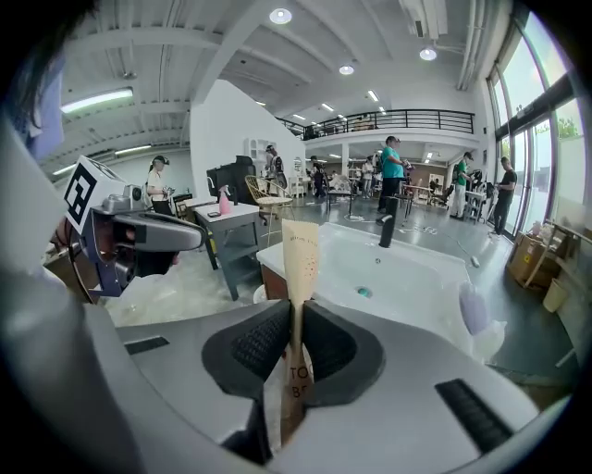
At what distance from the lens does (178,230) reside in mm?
128

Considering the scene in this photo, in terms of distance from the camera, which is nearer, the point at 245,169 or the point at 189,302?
the point at 189,302

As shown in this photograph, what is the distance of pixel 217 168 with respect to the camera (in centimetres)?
230.3

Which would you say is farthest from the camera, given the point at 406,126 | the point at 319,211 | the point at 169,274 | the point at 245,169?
the point at 406,126

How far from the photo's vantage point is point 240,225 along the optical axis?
102.3 cm

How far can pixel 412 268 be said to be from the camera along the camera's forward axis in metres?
0.36

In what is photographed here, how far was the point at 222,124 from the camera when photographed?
265.2 centimetres

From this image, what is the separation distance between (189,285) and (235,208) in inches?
40.67

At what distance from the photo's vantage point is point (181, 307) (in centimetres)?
98.9

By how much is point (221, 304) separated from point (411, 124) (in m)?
7.01

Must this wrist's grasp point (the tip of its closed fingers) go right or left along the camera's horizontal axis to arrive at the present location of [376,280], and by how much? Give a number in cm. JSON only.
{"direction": "right", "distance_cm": 26.6}

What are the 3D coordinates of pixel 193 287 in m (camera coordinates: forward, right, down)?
(1.251, -1.112, 0.589)

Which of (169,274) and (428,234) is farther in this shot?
(428,234)

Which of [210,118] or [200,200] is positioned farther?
[210,118]

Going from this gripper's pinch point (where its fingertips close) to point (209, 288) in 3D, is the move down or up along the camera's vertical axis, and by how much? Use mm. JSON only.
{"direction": "down", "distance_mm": 524}

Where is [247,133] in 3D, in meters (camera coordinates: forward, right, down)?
(3.247, -1.362, -2.683)

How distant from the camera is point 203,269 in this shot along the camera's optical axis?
1.54 meters

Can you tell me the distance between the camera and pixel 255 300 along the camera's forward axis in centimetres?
87.8

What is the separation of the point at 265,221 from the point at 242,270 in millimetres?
1067

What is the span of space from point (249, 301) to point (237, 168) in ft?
6.59

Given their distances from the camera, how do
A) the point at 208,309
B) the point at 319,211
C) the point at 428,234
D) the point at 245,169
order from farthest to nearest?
the point at 319,211
the point at 245,169
the point at 428,234
the point at 208,309

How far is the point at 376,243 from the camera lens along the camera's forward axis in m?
0.48

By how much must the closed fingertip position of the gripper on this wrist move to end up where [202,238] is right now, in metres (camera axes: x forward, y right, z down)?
(0.043, -0.107, -0.046)

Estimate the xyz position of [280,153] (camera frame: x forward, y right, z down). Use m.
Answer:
(4.225, -0.550, -2.590)

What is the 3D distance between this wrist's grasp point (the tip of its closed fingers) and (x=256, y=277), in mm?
1467

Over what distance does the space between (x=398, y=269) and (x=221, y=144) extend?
153.52 inches

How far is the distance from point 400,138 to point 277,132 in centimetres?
439.0
